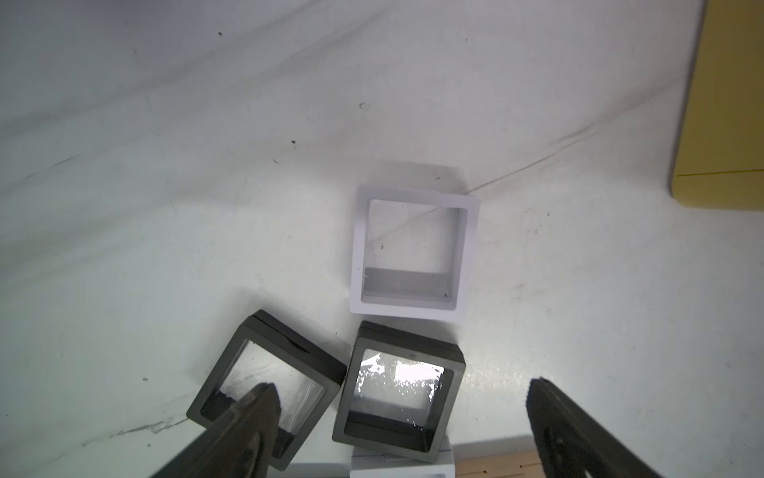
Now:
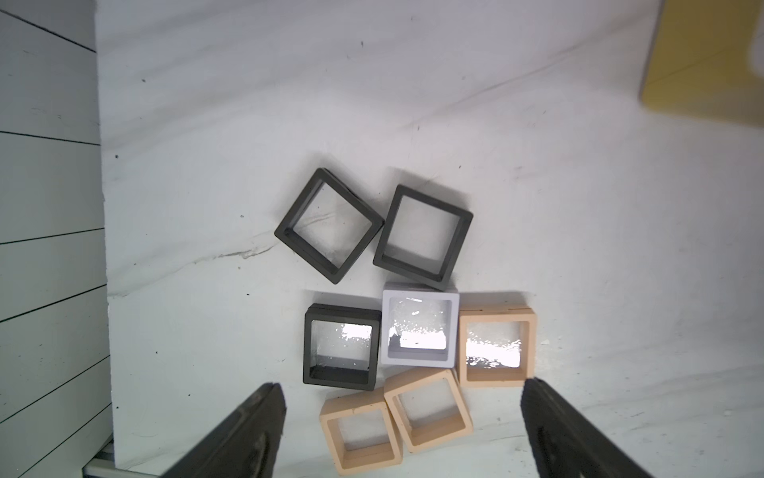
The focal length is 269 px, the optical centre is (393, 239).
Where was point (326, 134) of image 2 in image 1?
[254, 263]
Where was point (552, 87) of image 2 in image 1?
[556, 183]
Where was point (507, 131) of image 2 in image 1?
[502, 242]
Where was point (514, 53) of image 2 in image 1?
[504, 143]
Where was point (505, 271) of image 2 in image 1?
[511, 412]
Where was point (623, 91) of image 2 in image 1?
[648, 181]
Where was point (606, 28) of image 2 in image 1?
[622, 104]
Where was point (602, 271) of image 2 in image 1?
[634, 399]
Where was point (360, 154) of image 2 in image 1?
[305, 285]
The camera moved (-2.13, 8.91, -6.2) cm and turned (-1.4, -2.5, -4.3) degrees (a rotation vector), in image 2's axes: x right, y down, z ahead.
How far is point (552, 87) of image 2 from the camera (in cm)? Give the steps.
Same point in image 1: (556, 183)
Lens distortion: small, but non-square pixels can throw off triangulation
Depth by eye ≈ 22.2 cm
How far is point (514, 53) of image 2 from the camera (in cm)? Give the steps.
Same point in image 1: (504, 143)
Lens distortion: small, but non-square pixels can throw off triangulation
Depth by eye ≈ 21.7 cm
